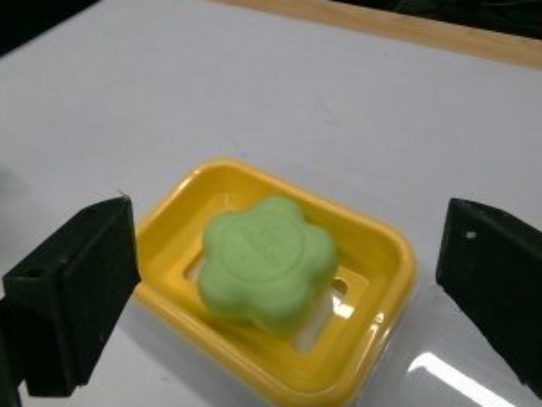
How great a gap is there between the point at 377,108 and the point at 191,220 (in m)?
0.164

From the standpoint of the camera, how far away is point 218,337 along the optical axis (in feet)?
0.527

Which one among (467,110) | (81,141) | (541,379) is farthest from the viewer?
(81,141)

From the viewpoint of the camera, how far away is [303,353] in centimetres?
18.1

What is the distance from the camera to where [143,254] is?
0.663 feet

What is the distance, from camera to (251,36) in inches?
15.12

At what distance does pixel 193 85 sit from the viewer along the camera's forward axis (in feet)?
1.124

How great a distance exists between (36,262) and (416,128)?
0.261 metres

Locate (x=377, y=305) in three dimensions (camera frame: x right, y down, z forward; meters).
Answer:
(0.045, 0.043, 0.169)

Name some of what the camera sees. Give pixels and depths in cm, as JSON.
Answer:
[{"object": "yellow plastic soap dish", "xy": [377, 242], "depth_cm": 18.8}]

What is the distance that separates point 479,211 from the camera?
0.088 meters

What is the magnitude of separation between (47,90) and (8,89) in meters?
0.050

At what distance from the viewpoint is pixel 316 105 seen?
1.002 feet

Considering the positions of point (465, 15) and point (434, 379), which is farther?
point (465, 15)

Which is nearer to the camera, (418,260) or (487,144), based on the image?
(418,260)

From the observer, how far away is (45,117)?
1.105 ft

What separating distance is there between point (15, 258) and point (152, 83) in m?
0.190

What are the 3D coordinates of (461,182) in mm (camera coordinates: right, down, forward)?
(116, -13, 243)
